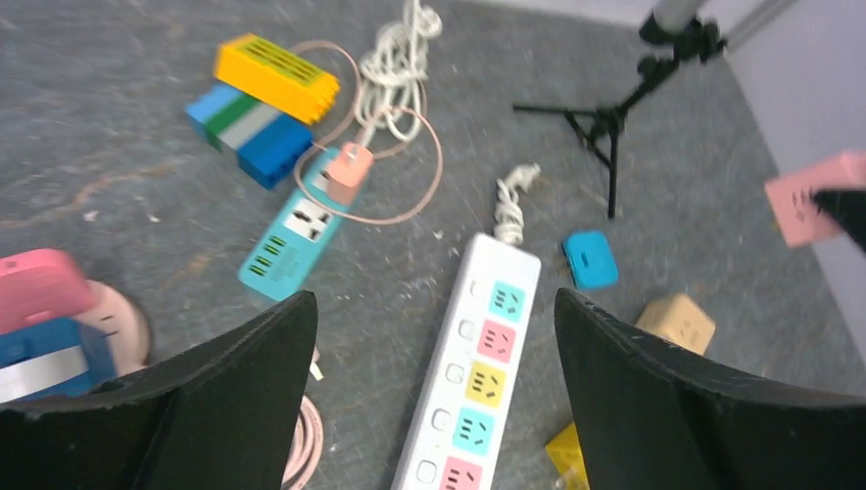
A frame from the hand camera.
Which way would a fan aimed from the teal power strip at pixel (x=278, y=265) at the white power strip at pixel (x=449, y=456) push the air, left or right as seen by the camera? -> right
If the robot kept only the left half of the image, would the teal power strip at pixel (x=278, y=265) still be visible? -> yes
